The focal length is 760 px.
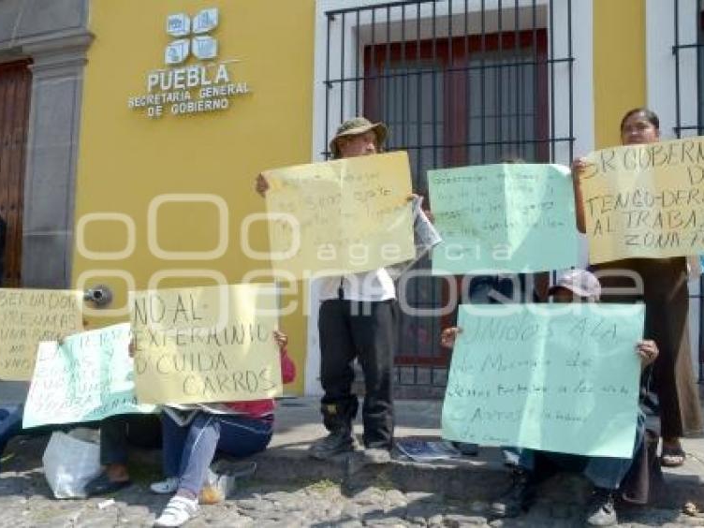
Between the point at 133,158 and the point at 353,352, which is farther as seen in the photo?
the point at 133,158

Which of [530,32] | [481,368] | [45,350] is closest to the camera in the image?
[481,368]

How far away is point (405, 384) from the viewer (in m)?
5.38

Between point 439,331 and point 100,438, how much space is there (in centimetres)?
262

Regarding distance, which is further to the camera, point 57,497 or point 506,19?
point 506,19

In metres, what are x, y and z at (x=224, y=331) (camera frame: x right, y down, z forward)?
(-0.58, 0.31, 3.47)

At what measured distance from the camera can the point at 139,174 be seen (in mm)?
6124

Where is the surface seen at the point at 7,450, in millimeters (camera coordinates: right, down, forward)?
(-1920, 1042, 4230)

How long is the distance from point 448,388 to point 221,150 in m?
3.33

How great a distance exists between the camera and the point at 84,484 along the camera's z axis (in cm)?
367

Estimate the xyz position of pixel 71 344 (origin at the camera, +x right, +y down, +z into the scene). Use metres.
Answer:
(-1.47, 0.42, 3.97)

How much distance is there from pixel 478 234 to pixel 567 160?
6.64ft

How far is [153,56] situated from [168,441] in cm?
368

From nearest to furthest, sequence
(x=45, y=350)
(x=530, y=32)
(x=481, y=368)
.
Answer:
1. (x=481, y=368)
2. (x=45, y=350)
3. (x=530, y=32)

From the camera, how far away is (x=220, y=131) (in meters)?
5.87

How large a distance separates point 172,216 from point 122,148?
0.77 meters

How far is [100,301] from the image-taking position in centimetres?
612

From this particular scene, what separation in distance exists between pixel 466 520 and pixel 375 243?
1256mm

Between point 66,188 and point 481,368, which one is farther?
point 66,188

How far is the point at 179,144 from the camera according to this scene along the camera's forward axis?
19.7 ft

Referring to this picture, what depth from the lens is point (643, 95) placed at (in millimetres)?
4927

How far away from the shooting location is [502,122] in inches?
215

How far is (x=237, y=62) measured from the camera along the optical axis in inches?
230
